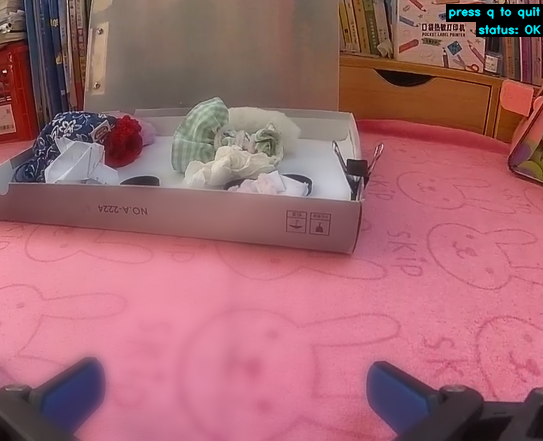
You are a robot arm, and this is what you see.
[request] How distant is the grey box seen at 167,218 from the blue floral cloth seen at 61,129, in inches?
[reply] 6.3
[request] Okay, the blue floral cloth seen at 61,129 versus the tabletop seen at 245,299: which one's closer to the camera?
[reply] tabletop
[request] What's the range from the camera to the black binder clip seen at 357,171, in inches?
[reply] 10.7
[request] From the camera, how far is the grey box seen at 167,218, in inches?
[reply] 9.9
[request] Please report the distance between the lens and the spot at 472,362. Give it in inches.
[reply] 6.7
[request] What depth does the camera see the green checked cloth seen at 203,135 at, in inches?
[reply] 13.3
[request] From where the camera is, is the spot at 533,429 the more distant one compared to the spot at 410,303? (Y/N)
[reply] N
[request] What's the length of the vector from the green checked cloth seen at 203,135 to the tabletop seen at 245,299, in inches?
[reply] 7.0
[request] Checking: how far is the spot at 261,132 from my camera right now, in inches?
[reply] 13.2
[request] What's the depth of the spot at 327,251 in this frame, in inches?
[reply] 9.7
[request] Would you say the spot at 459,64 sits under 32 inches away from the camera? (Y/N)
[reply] Y
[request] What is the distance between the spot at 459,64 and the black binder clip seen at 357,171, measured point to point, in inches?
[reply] 11.9
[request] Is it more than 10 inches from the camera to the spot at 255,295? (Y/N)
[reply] N
